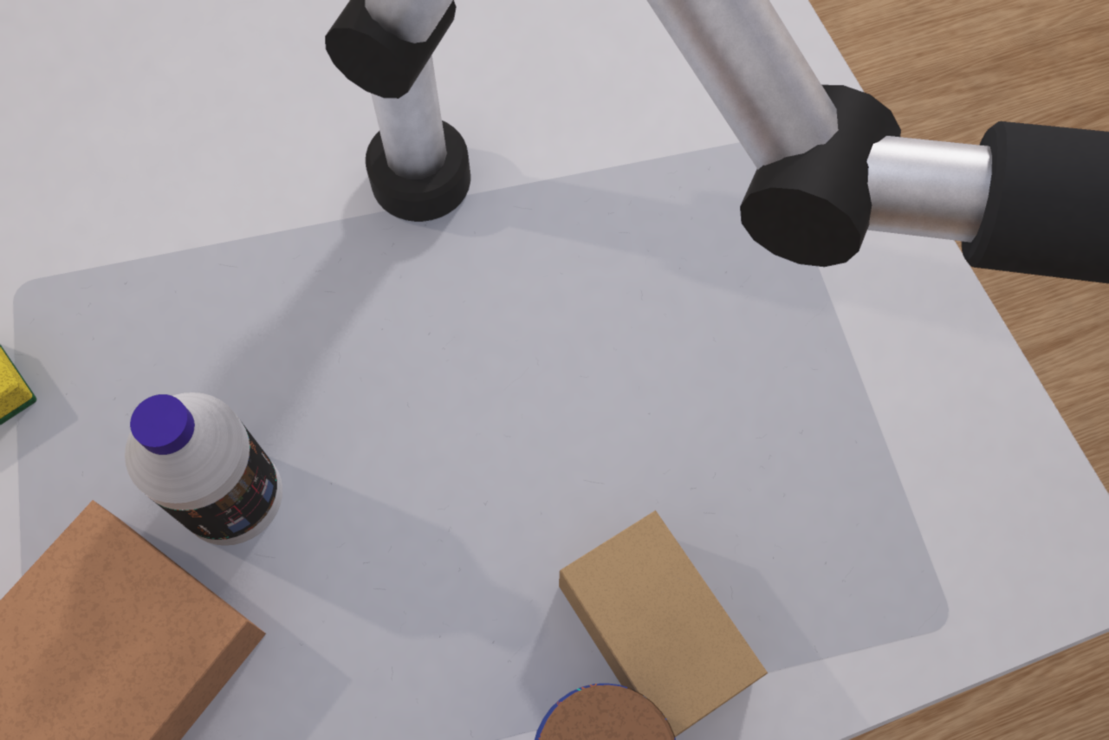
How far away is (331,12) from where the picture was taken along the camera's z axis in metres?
0.839

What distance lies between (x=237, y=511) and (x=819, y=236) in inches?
14.69

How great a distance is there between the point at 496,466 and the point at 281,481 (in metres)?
0.141

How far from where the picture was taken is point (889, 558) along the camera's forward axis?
0.663 metres

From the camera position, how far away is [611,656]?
1.979ft

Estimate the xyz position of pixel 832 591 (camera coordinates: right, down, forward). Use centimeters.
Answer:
(17.6, 14.0, 65.4)

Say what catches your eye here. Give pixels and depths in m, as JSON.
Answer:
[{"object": "box", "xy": [659, 623], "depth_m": 0.599}]

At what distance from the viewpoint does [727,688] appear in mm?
585

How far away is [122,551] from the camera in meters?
0.616

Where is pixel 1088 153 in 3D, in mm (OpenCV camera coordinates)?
(224, -91, 433)

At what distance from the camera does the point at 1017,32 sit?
168.4 centimetres

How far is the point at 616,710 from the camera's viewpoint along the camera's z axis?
51.8 centimetres

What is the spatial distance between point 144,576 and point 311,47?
438 mm

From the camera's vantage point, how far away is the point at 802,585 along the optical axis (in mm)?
655

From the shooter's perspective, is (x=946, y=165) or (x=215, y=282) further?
(x=215, y=282)

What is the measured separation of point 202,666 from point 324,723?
0.268ft

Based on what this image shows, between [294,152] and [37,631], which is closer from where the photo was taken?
[37,631]

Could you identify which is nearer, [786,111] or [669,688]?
[786,111]
